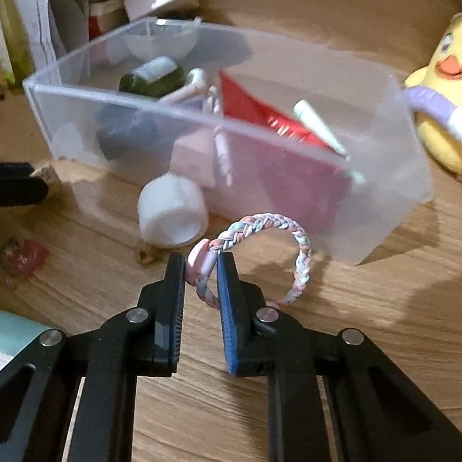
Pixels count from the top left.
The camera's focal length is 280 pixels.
How much jaw opening does the white roll require?
3.6 centimetres
Would you say the pale green tube or the red wrapper is farther from the camera?
The red wrapper
